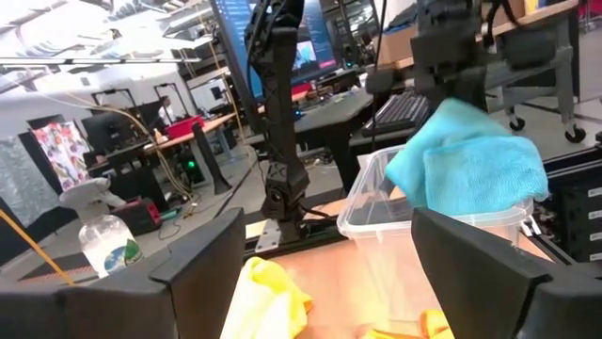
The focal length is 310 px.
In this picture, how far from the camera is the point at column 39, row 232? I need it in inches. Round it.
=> 179
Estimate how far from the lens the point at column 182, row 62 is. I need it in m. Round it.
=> 5.30
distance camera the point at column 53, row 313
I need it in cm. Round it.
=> 4
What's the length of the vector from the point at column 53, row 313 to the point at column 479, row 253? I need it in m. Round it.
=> 0.08
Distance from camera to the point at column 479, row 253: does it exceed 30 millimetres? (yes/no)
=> Yes.
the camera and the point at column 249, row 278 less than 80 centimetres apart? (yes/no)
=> Yes.
